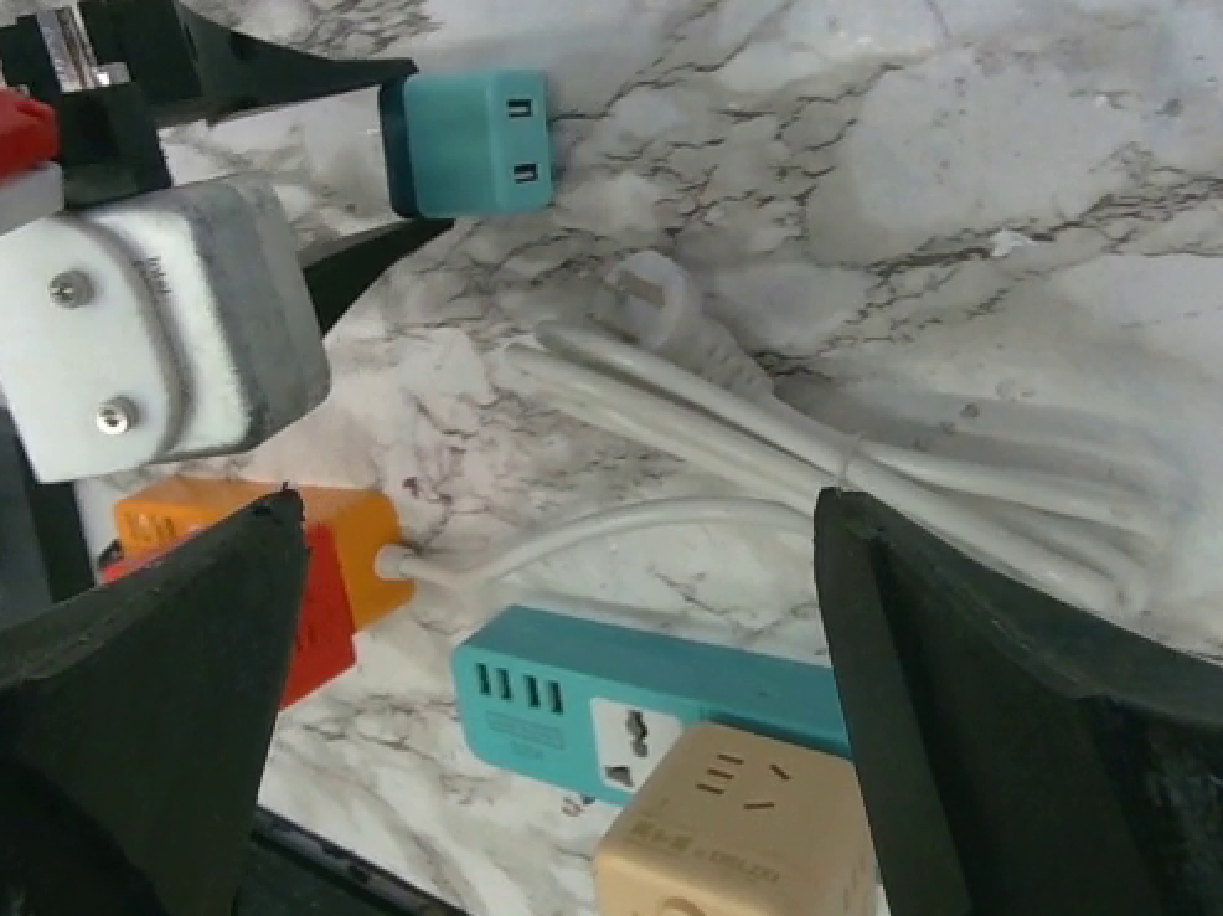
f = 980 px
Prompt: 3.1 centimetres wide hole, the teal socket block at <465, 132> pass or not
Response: no

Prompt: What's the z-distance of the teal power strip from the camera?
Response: 32.1 centimetres

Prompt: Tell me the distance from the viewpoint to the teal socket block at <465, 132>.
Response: 27.3 centimetres

